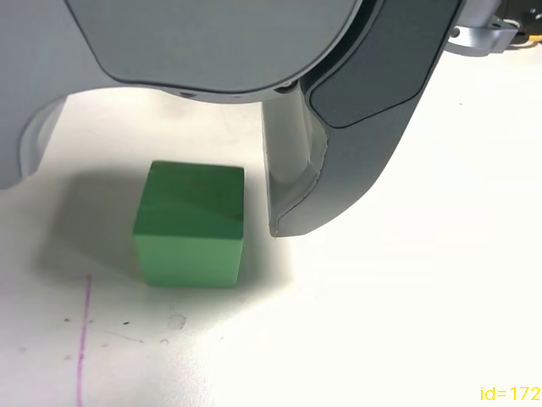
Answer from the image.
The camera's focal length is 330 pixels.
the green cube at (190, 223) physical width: 39 mm
